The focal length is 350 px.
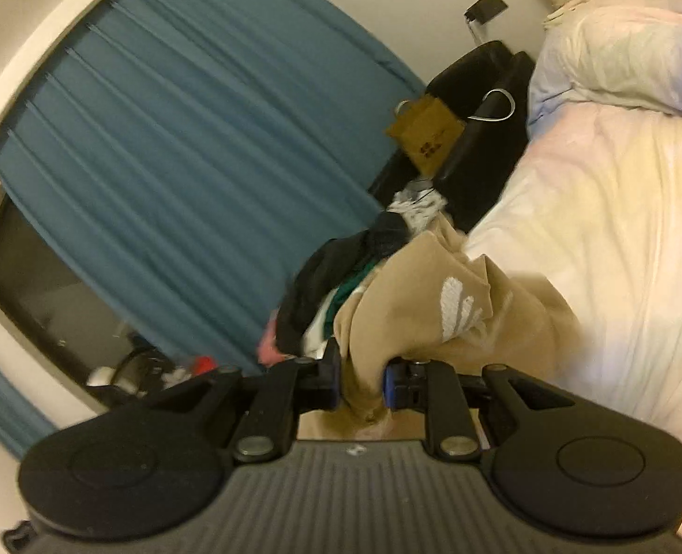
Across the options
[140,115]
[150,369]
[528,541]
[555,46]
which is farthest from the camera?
[140,115]

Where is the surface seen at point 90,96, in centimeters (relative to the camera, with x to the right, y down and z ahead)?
(-123.3, -85.1, 119.3)

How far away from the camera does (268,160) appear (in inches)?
57.04

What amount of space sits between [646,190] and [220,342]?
4.960 feet

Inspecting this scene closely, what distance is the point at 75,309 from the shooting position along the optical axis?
4.819 feet

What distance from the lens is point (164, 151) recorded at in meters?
1.336

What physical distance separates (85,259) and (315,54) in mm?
1445

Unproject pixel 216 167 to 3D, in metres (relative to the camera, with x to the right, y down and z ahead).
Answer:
(-0.552, -0.477, 1.416)

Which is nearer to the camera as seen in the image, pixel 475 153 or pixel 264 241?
pixel 475 153

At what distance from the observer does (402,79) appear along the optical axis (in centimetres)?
158.4

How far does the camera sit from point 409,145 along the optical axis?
4.490 ft

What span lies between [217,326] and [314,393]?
1.494m

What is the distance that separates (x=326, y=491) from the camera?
0.049m

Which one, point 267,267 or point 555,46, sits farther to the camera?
point 267,267

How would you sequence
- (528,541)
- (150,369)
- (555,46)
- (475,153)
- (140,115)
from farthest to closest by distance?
(140,115) → (150,369) → (475,153) → (555,46) → (528,541)

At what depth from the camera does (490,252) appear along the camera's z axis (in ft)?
1.548

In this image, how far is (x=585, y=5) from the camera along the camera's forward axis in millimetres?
403

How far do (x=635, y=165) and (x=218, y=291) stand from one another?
1480 millimetres

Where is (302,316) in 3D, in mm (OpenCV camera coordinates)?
(-126, 130, 1143)

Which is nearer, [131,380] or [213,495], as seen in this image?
[213,495]

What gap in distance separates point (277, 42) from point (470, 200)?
1.238 metres

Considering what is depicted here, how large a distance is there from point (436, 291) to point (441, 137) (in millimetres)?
1402

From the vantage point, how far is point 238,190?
1448 millimetres
